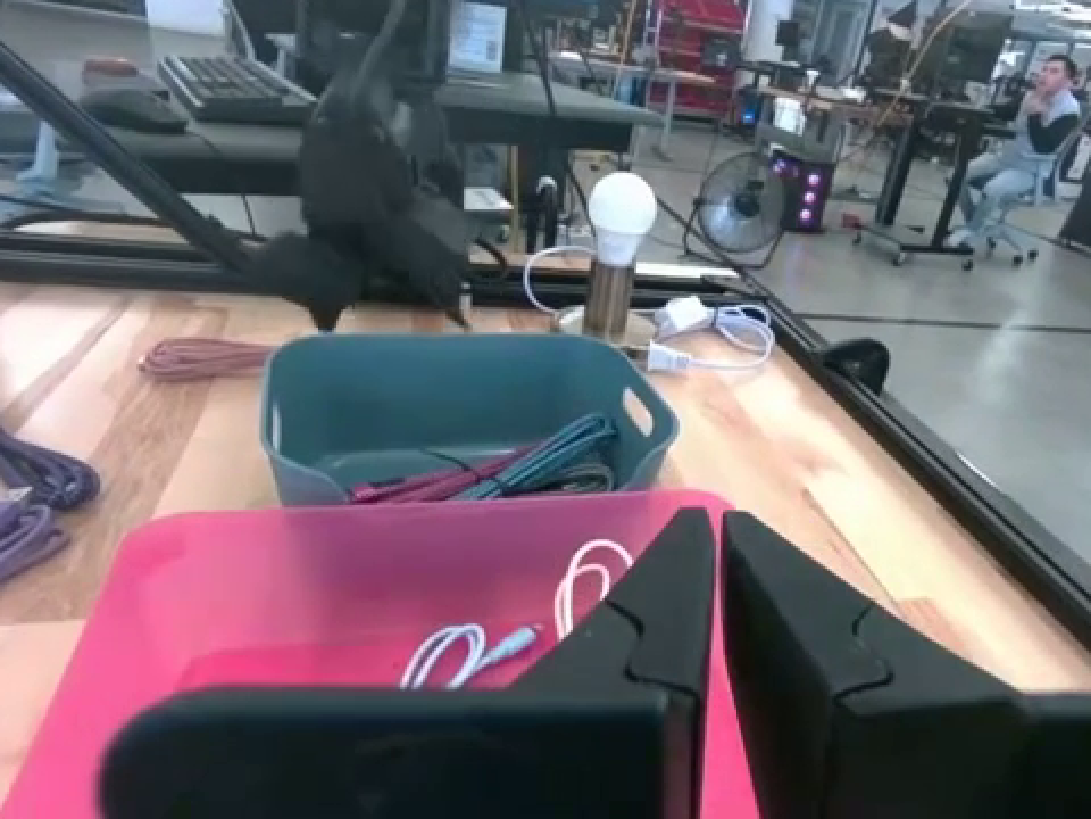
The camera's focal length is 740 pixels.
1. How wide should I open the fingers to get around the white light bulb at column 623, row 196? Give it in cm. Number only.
5.1
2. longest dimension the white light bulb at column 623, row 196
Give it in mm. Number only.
75
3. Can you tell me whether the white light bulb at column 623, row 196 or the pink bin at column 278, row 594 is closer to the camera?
pink bin
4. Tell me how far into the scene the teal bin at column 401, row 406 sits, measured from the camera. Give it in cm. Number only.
45.7
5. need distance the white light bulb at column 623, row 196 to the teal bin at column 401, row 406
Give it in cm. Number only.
26.0
